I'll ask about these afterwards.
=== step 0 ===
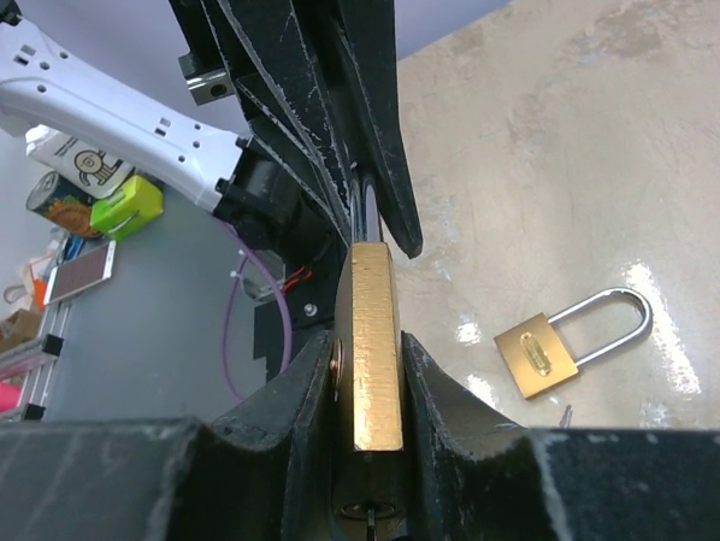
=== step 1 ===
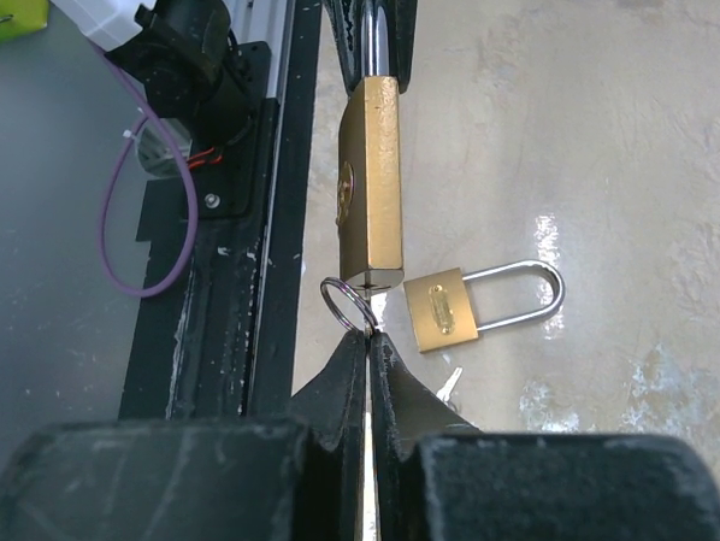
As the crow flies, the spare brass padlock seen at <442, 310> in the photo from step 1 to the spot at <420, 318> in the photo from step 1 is 1.7 cm.
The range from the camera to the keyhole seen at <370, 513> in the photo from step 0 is 9.5 cm.
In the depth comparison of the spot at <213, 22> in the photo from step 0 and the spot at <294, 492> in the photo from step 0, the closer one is the spot at <294, 492> in the photo from step 0.
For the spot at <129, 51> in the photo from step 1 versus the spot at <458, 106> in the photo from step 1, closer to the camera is the spot at <129, 51> in the photo from step 1.
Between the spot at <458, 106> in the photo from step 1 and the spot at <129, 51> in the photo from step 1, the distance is 26.5 cm.
